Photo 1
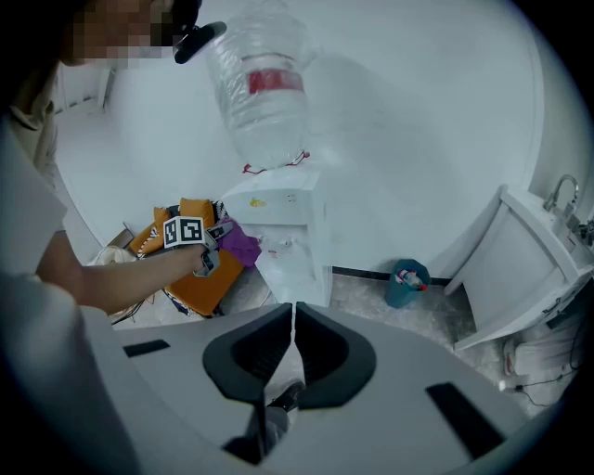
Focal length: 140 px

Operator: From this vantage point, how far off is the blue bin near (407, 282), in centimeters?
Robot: 65.5
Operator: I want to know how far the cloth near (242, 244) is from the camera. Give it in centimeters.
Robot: 45.9
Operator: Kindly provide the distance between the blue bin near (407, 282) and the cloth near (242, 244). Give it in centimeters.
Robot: 87.0
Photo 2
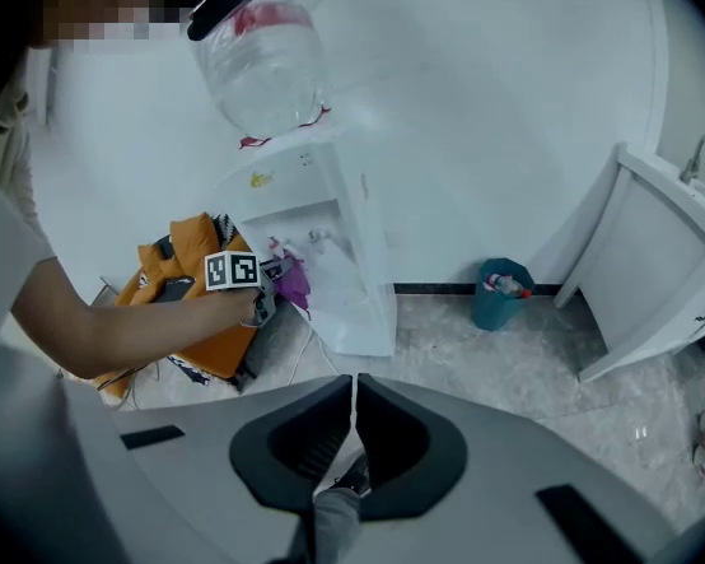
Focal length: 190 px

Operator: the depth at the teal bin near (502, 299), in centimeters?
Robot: 58.8
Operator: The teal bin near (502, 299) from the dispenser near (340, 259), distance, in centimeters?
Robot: 60.1
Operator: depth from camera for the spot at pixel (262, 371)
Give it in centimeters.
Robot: 96.5
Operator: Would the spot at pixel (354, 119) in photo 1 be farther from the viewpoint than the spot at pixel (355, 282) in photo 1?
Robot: No.
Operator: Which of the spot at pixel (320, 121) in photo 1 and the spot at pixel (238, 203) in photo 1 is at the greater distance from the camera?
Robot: spot at pixel (320, 121) in photo 1
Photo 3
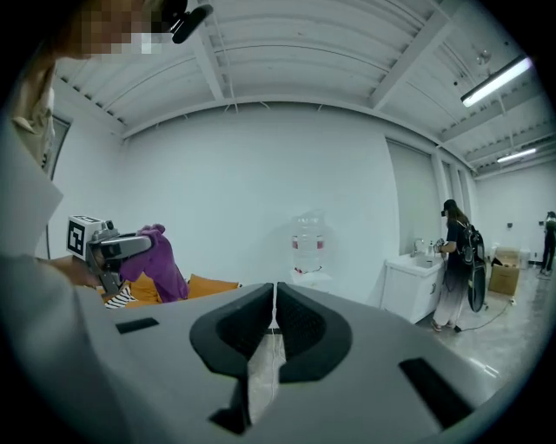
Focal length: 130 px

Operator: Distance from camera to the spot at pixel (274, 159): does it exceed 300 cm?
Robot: No.
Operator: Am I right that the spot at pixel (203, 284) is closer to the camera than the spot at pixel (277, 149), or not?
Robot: Yes.
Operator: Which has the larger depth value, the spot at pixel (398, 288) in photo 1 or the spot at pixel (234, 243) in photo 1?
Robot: spot at pixel (398, 288) in photo 1
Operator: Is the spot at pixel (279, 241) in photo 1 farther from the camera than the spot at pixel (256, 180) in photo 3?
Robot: No.
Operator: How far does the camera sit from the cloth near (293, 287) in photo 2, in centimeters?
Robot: 48.1
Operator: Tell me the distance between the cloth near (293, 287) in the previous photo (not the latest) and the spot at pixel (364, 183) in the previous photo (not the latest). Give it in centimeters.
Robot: 30.9
